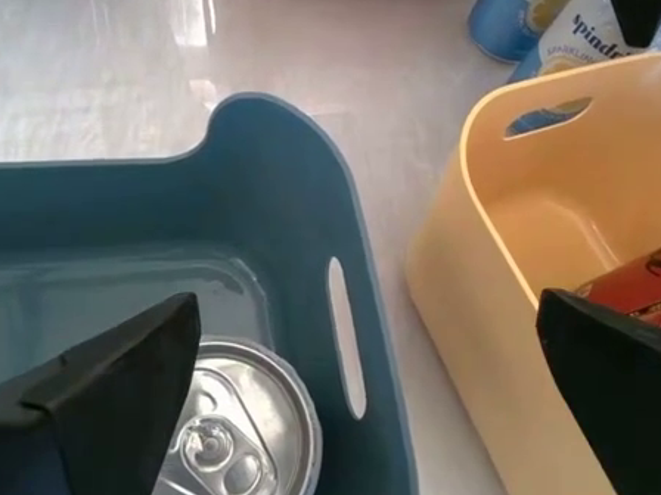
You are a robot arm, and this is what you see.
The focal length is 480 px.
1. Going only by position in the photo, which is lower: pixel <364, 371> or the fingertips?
pixel <364, 371>
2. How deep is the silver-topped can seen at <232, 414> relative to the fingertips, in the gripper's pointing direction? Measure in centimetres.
0.7cm
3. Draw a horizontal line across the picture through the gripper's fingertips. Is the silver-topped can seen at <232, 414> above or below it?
below
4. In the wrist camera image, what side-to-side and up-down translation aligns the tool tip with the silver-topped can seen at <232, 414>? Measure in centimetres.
3.6cm to the left, 3.3cm down
